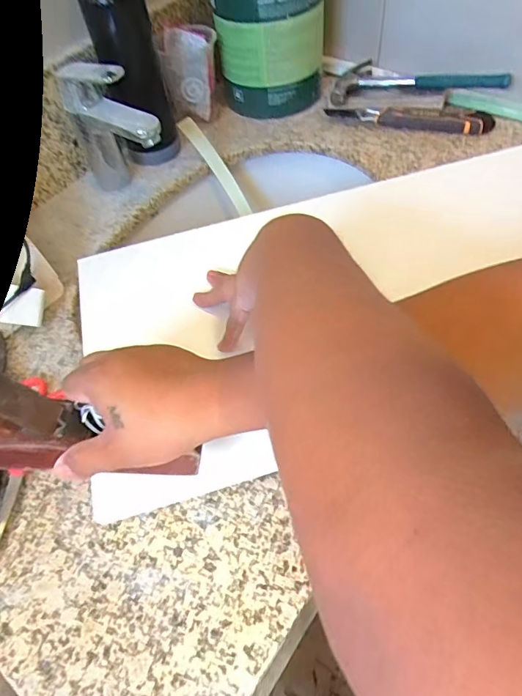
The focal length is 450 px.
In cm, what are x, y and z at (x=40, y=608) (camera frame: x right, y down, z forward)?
(-17.1, 20.3, 35.2)

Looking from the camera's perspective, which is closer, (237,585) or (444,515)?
(444,515)

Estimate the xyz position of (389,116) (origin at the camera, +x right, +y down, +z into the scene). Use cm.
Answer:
(19.6, -35.3, 69.1)

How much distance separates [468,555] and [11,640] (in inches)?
15.03

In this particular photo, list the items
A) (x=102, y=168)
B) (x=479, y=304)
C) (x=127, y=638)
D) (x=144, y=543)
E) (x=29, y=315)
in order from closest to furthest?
1. (x=479, y=304)
2. (x=127, y=638)
3. (x=144, y=543)
4. (x=29, y=315)
5. (x=102, y=168)

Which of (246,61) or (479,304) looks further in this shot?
(246,61)

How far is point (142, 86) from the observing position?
61.6cm

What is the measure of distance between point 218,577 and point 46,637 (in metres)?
0.134

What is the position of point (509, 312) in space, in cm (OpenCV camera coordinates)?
(14.3, -2.0, 26.0)

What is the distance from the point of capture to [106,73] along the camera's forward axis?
51.5 centimetres

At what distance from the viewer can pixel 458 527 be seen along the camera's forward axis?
0.098 meters

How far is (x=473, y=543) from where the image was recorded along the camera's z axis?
0.094 meters

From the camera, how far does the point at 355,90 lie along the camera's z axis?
719mm

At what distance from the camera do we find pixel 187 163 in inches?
27.53

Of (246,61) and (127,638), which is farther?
(246,61)

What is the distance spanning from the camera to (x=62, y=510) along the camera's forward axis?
39.5 cm

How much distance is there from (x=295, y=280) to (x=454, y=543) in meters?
0.213

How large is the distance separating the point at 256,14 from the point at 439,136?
31.2cm

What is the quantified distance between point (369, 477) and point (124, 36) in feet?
2.105

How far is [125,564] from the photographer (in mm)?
365

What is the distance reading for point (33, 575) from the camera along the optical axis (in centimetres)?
36.7

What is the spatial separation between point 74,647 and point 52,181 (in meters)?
0.589

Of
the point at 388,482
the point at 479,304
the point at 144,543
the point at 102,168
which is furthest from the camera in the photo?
the point at 102,168
